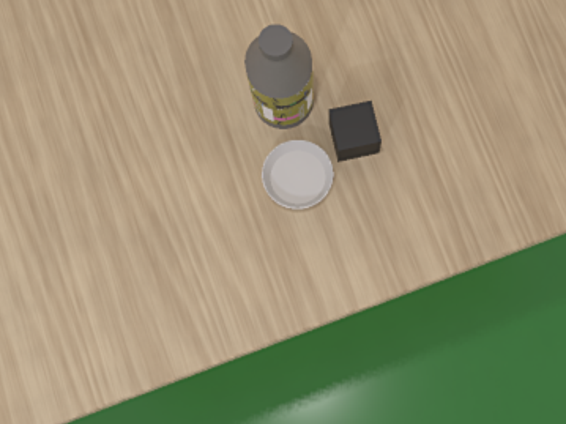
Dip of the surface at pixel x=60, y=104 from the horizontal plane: 0 deg
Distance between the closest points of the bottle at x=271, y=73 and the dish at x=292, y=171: 18 mm
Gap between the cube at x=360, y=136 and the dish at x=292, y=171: 8 mm
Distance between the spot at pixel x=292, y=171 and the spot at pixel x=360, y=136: 83 mm
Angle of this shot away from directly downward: 12 deg
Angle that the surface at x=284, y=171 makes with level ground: 0 deg
